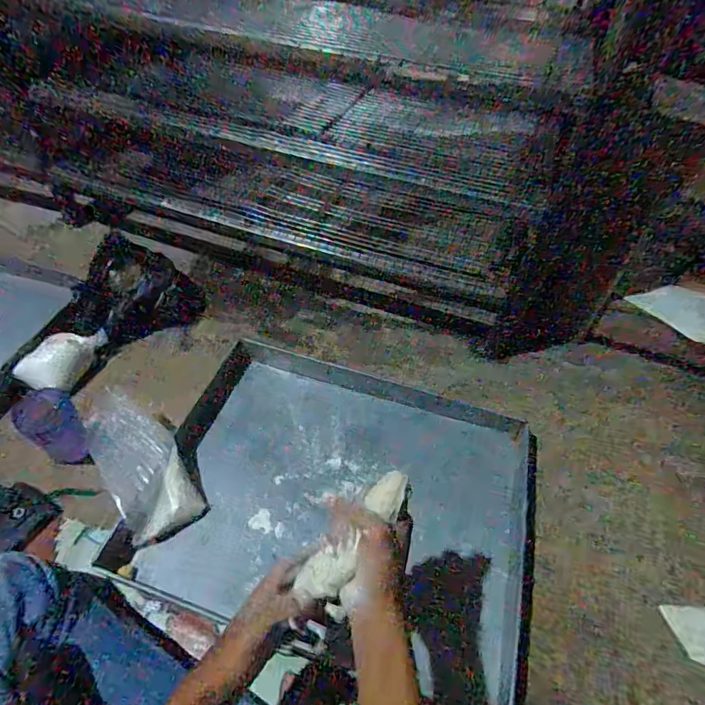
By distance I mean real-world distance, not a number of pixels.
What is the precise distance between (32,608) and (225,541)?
9.21 inches

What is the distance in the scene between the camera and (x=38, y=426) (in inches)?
27.03

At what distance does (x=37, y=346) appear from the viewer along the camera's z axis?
0.727 metres

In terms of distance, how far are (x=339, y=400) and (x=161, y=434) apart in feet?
0.943

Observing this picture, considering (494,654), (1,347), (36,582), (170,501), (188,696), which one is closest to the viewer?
(188,696)

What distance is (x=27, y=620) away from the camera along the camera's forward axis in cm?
44.9

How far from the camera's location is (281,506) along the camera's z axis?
66.8cm

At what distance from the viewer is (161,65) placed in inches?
26.15

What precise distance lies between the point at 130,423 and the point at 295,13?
660 mm

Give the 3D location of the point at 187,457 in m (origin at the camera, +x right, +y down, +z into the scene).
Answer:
(-0.246, 0.157, 0.666)

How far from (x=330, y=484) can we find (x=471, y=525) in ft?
0.693

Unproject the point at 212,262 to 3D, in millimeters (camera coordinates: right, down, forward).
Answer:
(-257, -163, 832)

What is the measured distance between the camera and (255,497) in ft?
2.207

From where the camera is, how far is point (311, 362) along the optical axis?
81.5cm

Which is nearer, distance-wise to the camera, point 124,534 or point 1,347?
point 124,534

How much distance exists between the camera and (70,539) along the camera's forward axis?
0.591 m

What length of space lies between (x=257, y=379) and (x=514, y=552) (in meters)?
0.473

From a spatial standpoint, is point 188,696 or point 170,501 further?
point 170,501

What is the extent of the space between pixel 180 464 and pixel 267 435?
5.60 inches

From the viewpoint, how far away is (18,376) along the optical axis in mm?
688

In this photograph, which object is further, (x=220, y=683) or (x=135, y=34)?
(x=135, y=34)

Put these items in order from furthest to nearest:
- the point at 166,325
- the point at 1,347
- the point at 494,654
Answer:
the point at 166,325 → the point at 1,347 → the point at 494,654

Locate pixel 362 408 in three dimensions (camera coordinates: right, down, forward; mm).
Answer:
(15, 96, 771)
